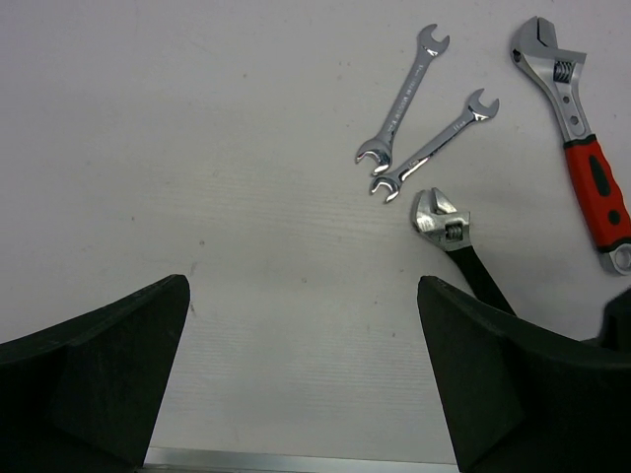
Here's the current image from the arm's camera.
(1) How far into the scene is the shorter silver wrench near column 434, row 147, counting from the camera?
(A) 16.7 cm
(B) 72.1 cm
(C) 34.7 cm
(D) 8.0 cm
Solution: (C)
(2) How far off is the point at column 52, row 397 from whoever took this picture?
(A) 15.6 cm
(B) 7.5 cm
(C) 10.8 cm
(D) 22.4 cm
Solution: (B)
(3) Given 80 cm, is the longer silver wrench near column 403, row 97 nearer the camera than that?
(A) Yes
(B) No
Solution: (A)
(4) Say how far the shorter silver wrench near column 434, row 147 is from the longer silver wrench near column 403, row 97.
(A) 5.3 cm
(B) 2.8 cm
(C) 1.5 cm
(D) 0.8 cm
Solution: (A)
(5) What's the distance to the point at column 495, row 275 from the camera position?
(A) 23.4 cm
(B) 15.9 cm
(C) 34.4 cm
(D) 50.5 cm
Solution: (C)
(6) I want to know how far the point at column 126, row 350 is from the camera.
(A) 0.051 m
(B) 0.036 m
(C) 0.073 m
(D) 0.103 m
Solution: (D)
